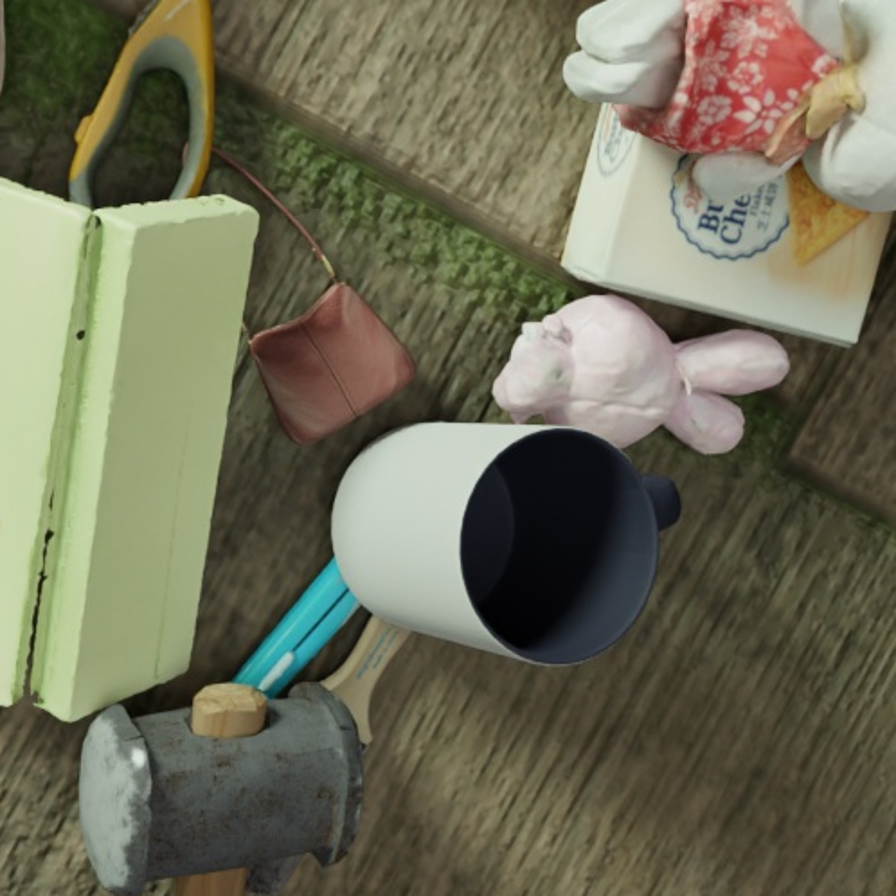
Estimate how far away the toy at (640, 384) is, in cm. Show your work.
Endpoints: (522, 325), (772, 386)
Actual size ≈ 9.8 cm
Size in pixels = √((772 - 522)² + (386 - 325)²) = 257 px
Focal length ≈ 1650 px
Depth = focal length · actual size / size in pixels = 1650 · 9.8 / 257 = 62.9 cm
